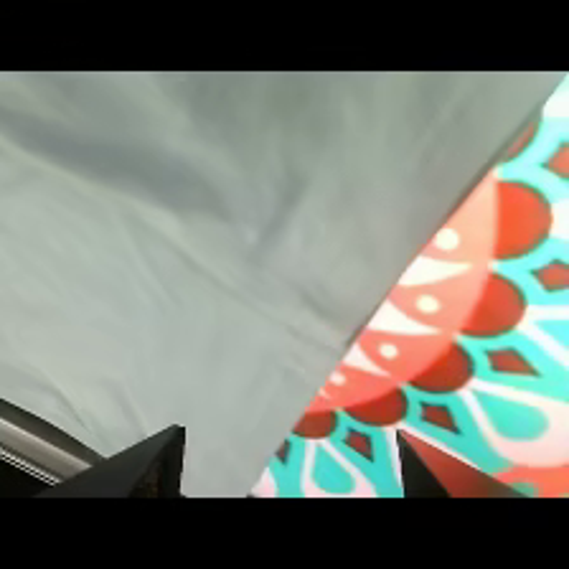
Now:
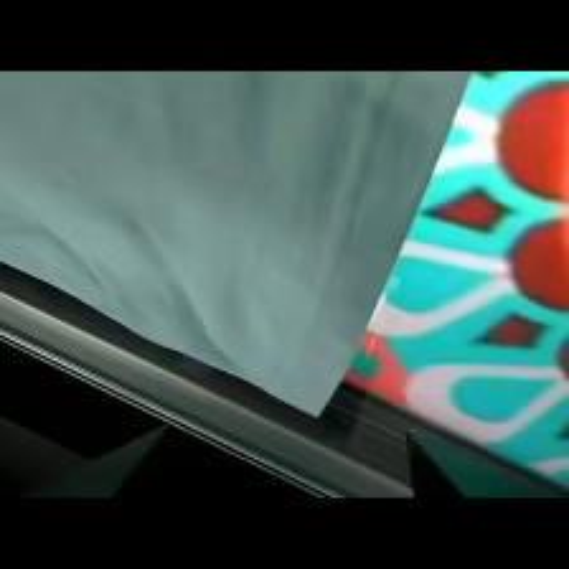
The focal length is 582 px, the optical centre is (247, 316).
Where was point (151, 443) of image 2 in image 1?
on the gripper
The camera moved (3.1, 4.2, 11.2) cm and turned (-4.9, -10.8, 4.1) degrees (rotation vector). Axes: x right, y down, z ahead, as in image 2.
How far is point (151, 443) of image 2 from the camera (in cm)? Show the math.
In image 1: it moves with the camera, so can't triangulate
Depth: about 14.1 cm
